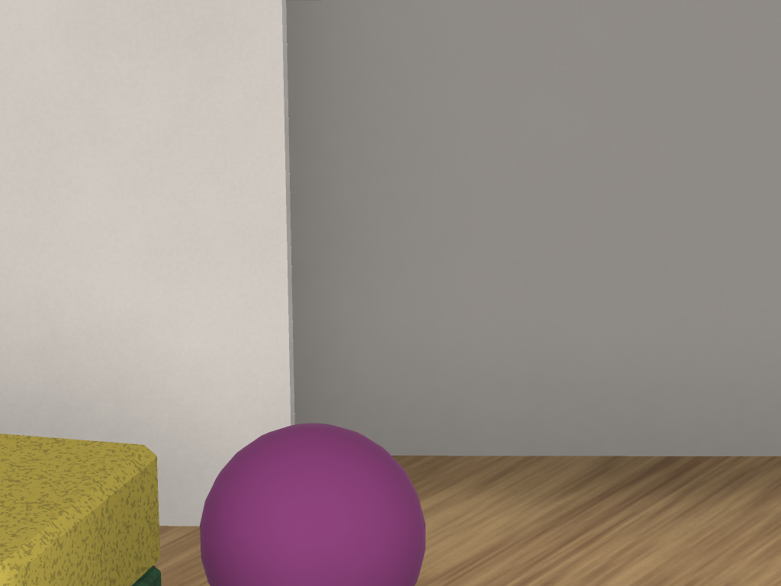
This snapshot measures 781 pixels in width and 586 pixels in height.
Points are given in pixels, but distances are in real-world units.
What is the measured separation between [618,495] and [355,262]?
0.074 m

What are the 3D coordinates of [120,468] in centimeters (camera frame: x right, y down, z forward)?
(-4.8, 3.2, 44.8)

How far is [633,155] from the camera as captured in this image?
501 mm

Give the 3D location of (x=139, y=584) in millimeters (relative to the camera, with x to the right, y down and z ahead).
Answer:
(-46, 53, 457)

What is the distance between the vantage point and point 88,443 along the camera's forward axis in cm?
46.2

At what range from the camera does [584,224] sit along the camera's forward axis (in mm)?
505

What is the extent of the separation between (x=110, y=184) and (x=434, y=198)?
0.066 m

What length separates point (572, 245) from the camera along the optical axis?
0.506 metres

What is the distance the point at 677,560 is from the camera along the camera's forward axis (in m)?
0.484

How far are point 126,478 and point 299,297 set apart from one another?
0.077 meters

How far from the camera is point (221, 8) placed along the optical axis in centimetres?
48.0

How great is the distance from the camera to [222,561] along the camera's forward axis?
1.402 ft

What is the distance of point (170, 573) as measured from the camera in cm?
48.0

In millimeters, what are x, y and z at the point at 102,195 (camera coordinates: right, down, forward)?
(-57, -19, 490)

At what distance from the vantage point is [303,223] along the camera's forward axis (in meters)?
0.507

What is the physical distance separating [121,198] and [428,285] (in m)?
0.066

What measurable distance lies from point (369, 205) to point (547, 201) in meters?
0.036

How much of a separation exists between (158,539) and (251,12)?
0.102 meters
